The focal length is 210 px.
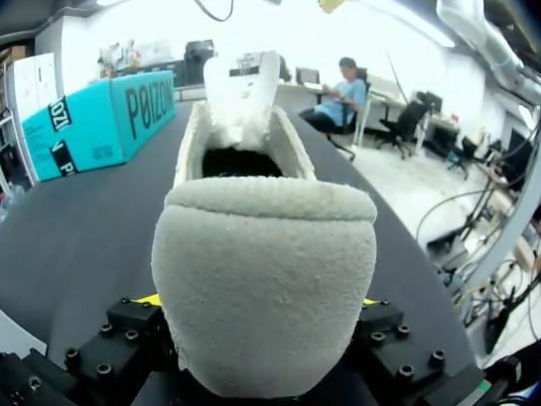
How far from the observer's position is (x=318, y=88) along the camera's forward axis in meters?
2.148

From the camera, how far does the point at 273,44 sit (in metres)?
2.393

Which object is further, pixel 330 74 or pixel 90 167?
pixel 330 74

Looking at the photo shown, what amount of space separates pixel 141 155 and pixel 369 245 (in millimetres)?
400

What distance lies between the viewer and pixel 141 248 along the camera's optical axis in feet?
0.533

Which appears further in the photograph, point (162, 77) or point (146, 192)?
point (162, 77)

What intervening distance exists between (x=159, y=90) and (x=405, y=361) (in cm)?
61.5

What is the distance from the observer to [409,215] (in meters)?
1.542

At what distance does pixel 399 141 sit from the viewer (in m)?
2.879

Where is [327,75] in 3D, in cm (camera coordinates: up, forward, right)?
(196.4, 273.2, 89.6)

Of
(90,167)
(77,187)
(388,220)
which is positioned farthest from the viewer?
(90,167)

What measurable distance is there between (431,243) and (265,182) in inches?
41.60

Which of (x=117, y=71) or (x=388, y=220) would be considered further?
(x=117, y=71)

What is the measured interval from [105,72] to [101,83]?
342.2cm

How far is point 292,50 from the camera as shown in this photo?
2.478 m

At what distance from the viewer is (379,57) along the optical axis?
262.2 centimetres

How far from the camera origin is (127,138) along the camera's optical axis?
303 millimetres

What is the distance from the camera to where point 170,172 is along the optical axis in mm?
280

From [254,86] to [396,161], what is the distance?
3.032m

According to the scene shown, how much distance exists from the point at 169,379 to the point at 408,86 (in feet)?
14.781

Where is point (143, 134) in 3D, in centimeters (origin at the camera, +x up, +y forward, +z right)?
(14.9, 36.8, -26.6)

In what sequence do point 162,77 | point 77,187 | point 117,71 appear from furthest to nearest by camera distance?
point 117,71 → point 162,77 → point 77,187

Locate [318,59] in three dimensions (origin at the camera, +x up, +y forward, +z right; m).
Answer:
(2.203, 2.601, 0.758)
